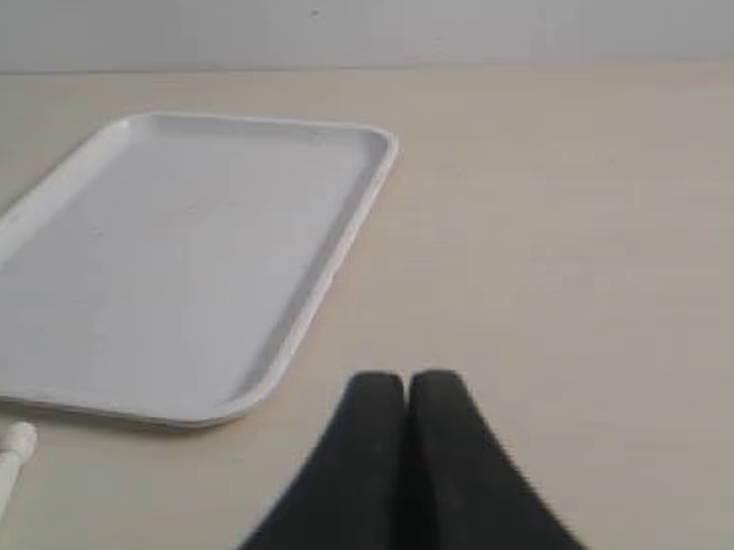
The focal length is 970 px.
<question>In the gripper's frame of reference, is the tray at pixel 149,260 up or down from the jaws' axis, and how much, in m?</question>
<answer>You'd move 0.141 m down.</answer>
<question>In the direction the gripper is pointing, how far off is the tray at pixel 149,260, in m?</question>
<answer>0.349 m along the approach axis.</answer>
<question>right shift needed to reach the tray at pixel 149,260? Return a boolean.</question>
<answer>false</answer>
